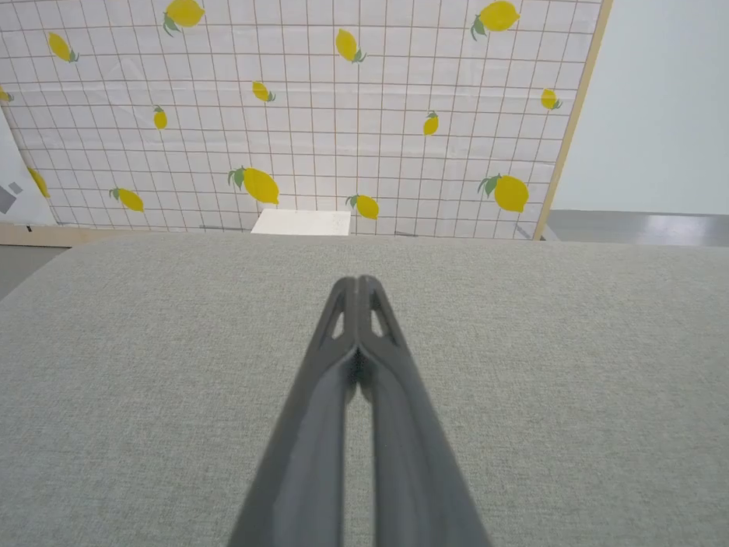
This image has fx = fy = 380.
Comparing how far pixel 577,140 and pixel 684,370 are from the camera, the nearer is pixel 684,370.
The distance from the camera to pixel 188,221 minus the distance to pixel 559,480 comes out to 73.5cm.
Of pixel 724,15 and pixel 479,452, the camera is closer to pixel 479,452.
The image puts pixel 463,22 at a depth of 68.5cm.
